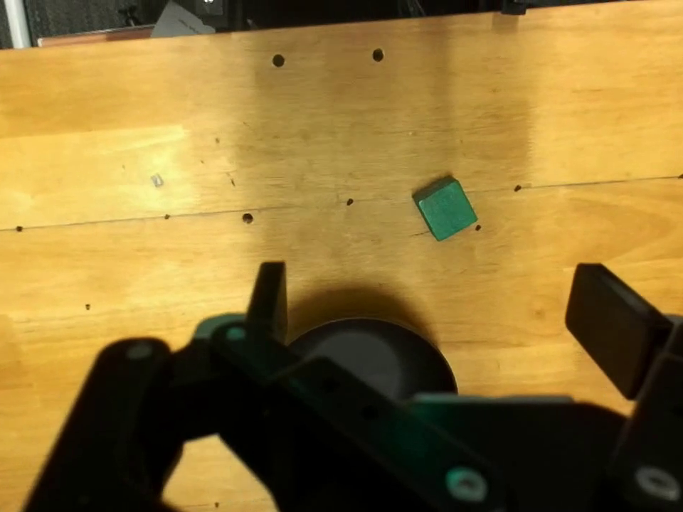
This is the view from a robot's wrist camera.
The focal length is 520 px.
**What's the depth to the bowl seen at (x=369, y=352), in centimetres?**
~49.9 cm

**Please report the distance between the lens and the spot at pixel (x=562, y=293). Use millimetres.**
~483 mm

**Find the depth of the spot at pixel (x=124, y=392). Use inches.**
~3.7 in

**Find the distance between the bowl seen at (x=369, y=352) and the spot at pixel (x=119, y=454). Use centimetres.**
~42.9 cm

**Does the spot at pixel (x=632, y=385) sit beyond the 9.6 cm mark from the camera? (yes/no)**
Yes

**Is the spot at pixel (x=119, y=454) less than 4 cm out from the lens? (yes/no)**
No

